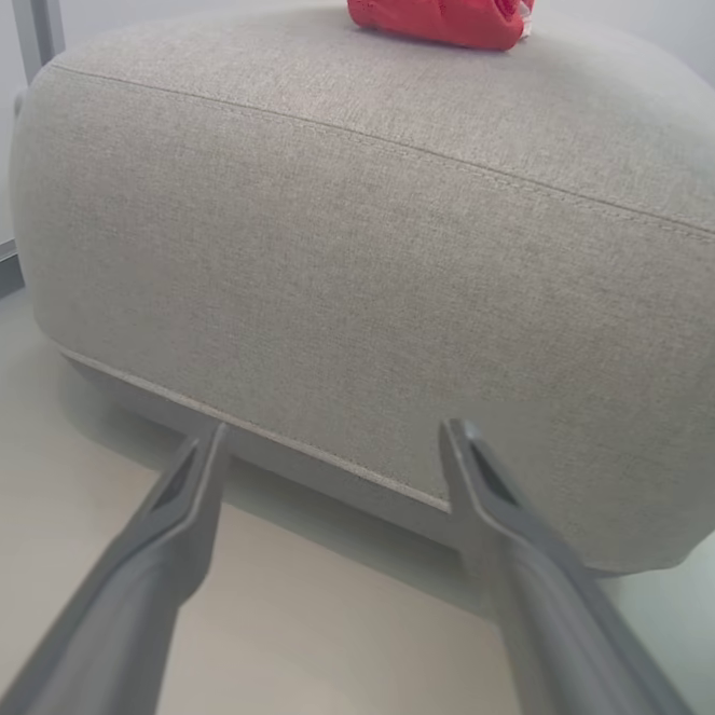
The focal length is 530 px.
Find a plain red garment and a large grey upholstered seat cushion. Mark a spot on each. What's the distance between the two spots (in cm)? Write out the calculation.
Plain red garment: pixel (479, 12), depth ≈ 31.2 cm
Large grey upholstered seat cushion: pixel (373, 233), depth ≈ 27.1 cm
Offset across the image ≈ 16.0 cm
Depth offset = 31.2 − 27.1 = 4.1 cm
Straight-line distance = √(offset across the image² + depth offset²) = √(16.0² + 4.1²) = 16.5 cm
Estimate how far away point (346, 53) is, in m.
0.317
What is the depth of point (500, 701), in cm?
36.0
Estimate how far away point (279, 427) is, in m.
0.368
